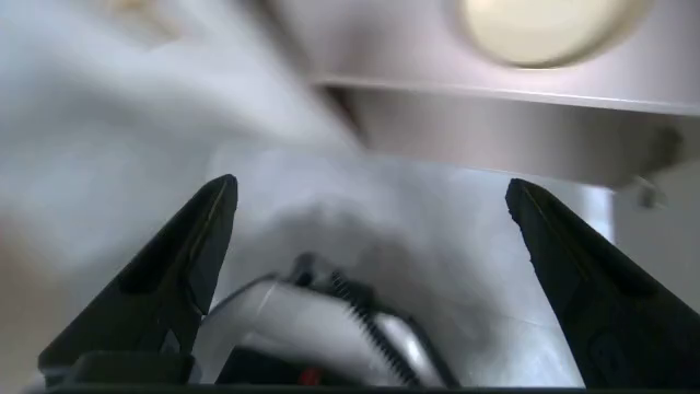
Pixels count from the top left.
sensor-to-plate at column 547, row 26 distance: 12.0 inches
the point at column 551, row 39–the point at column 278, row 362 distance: 20.4 inches
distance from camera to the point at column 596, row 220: 23.8 inches
